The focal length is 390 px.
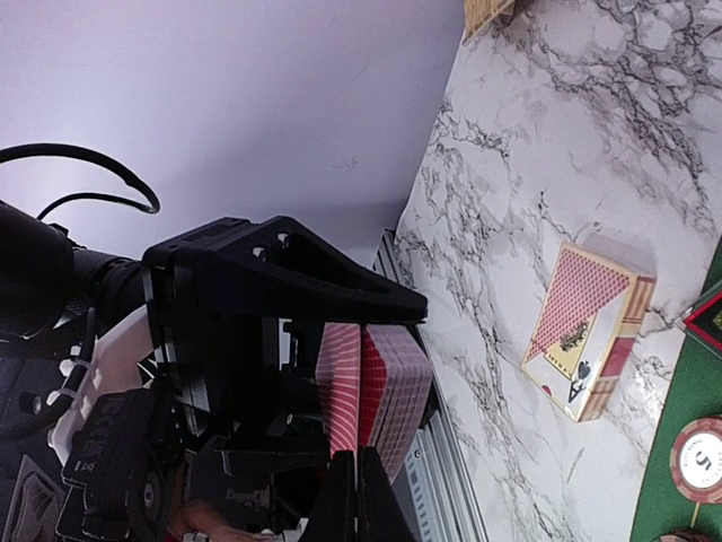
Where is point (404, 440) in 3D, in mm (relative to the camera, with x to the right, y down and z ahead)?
(17, 56, 117)

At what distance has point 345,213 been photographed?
0.617 m

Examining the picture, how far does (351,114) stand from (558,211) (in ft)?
1.118

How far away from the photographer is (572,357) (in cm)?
19.6

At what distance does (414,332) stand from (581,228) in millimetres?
279

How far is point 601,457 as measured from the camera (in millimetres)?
177

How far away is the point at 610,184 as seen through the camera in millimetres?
199

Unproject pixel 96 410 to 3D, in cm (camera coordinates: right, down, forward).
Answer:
(-7.6, 4.2, 9.3)

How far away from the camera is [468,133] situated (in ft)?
1.270

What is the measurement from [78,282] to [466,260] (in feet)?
1.071

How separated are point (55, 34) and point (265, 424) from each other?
0.556 meters

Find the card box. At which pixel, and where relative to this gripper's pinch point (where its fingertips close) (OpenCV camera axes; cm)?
[587, 333], offset (13.0, -1.5, 9.4)

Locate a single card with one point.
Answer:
[342,390]

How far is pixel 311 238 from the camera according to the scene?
0.164 meters

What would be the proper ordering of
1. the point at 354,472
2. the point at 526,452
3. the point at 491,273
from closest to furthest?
the point at 354,472
the point at 526,452
the point at 491,273

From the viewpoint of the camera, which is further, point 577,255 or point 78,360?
point 577,255

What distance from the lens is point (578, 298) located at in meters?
0.199

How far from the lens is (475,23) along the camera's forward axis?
318 millimetres

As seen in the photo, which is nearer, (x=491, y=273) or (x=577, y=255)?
(x=577, y=255)
